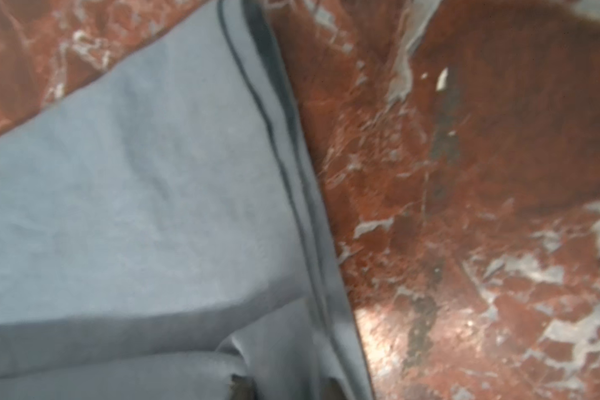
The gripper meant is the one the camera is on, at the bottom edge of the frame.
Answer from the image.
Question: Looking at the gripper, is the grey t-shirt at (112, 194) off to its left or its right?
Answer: left

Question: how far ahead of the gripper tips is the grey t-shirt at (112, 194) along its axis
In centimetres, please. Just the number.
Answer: 5

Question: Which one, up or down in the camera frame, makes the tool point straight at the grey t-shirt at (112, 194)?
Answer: up

